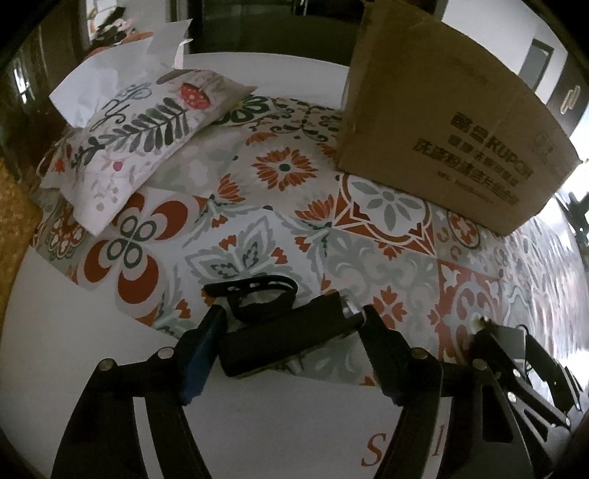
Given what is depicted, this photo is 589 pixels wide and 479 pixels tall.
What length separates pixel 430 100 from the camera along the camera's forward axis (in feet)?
0.330

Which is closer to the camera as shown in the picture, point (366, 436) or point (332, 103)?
point (366, 436)

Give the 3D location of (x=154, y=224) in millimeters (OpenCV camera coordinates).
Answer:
(-100, -19, 142)

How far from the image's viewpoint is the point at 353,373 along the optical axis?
4.41 inches

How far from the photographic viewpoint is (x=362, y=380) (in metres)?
0.110

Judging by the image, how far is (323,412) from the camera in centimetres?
10.0

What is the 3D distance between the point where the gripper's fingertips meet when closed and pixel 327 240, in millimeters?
52

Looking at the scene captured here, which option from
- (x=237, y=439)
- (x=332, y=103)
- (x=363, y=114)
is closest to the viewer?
(x=237, y=439)

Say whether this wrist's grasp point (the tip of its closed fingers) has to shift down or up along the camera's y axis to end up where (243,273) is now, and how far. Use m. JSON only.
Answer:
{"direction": "up", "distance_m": 0.021}

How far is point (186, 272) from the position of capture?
12.9 centimetres

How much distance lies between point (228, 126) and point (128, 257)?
16.2 cm

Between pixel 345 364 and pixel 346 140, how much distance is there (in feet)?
0.497

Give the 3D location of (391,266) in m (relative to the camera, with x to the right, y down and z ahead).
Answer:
(0.069, 0.011, 0.147)

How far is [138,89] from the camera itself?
12.2 cm

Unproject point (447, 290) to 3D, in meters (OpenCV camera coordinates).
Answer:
(0.120, 0.031, 0.142)

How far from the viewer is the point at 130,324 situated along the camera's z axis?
10.8 centimetres

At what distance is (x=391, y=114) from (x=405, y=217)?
0.277 ft

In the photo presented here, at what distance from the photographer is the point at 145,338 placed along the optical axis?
10.6cm

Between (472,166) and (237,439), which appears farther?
(472,166)

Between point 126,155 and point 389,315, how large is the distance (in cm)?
21.2

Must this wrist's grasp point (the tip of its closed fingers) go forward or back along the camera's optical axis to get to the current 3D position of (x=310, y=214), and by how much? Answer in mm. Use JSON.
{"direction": "forward", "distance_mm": 28}

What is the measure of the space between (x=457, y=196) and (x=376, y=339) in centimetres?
16.3

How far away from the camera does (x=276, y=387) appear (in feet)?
0.344

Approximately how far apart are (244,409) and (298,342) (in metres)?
0.053

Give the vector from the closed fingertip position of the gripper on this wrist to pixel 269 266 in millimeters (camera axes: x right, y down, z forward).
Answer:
(-14, -25, 7)

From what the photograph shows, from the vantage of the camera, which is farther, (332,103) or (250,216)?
(332,103)

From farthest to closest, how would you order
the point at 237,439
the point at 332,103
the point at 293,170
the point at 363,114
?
the point at 332,103, the point at 293,170, the point at 363,114, the point at 237,439
